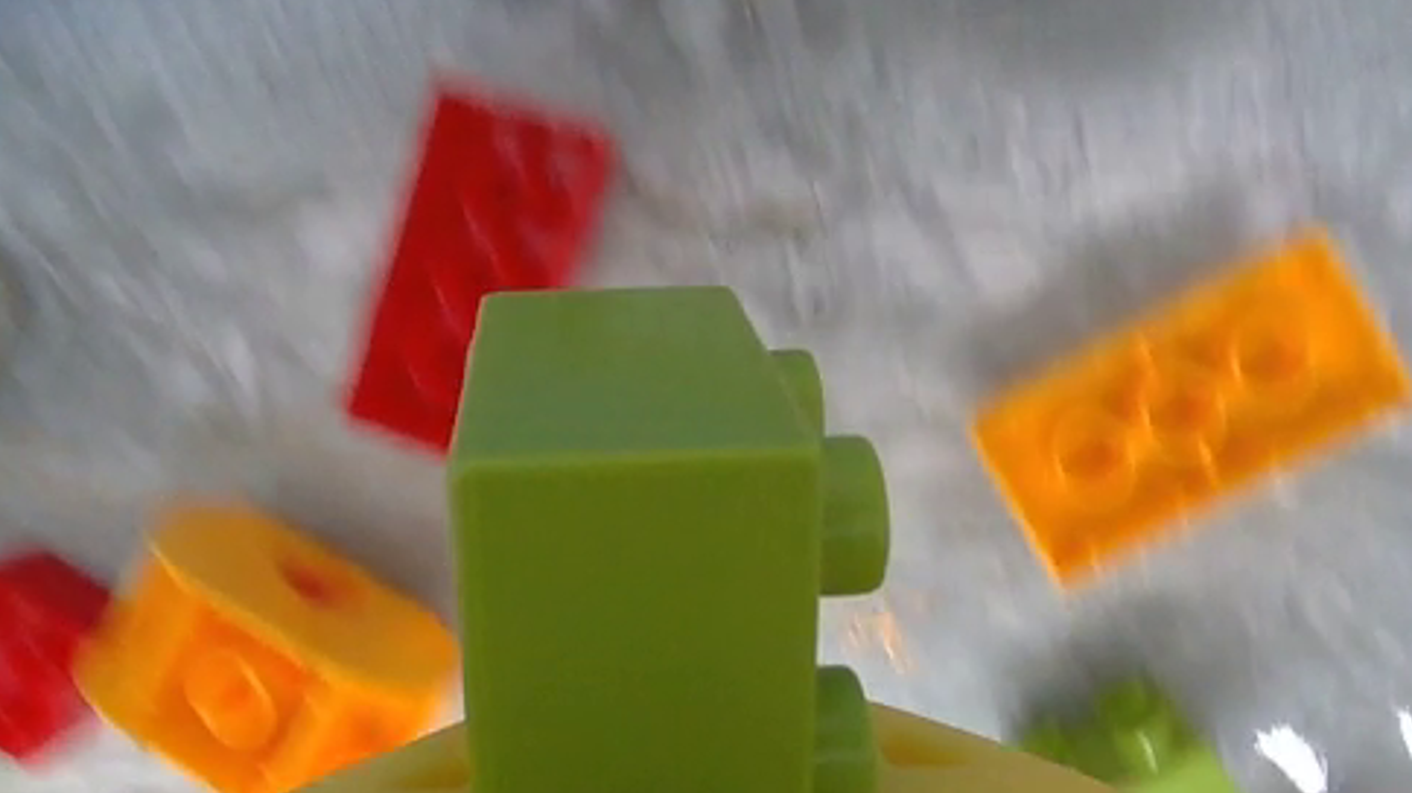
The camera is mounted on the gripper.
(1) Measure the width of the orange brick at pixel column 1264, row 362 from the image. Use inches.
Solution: Looks like 1.2 in.
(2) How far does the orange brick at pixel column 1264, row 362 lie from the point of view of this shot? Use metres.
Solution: Somewhere near 0.182 m.
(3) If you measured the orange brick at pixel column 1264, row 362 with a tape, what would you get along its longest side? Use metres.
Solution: 0.064 m.
